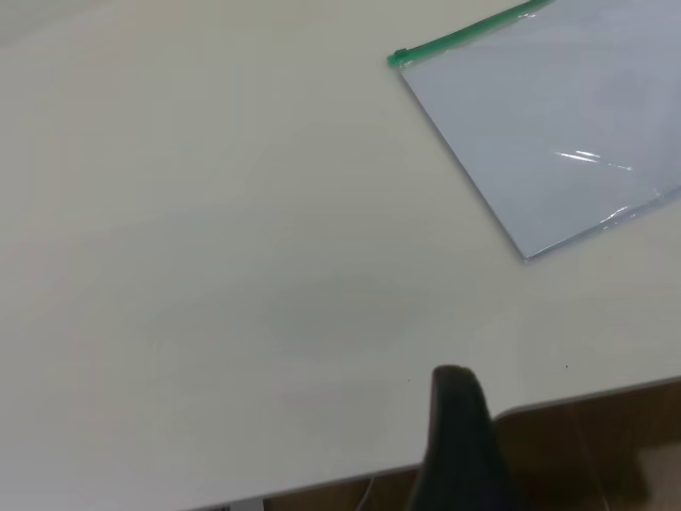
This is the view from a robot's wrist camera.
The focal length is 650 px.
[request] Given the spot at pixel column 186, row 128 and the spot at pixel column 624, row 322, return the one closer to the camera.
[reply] Comparing how far the spot at pixel column 186, row 128 and the spot at pixel column 624, row 322 are from the camera, the nearer is the spot at pixel column 624, row 322.
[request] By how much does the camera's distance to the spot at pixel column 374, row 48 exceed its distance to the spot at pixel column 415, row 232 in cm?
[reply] The difference in camera distance, the spot at pixel column 374, row 48 minus the spot at pixel column 415, row 232, is 8.2 centimetres.
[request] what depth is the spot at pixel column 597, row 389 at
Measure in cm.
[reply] The spot at pixel column 597, row 389 has a depth from the camera of 46.8 centimetres.
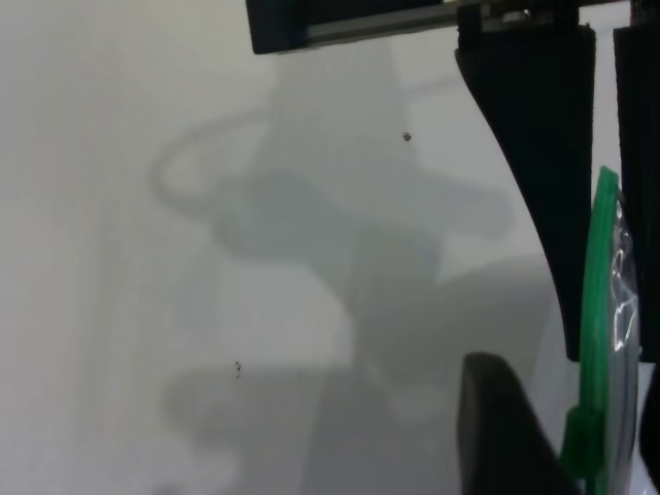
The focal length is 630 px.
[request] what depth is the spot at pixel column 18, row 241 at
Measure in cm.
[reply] The spot at pixel column 18, row 241 has a depth from the camera of 29.5 centimetres.
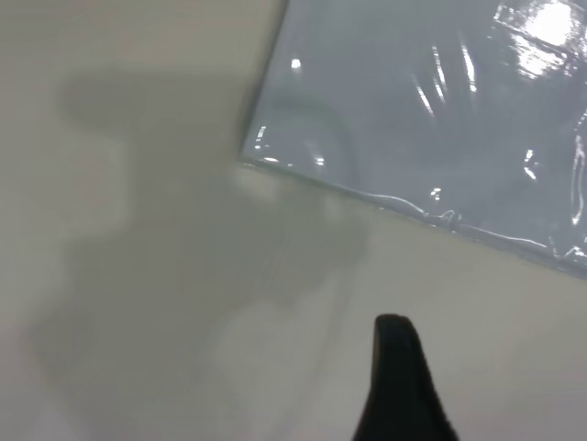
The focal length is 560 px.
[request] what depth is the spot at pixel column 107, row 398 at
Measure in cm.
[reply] The spot at pixel column 107, row 398 has a depth from the camera of 30.2 centimetres.
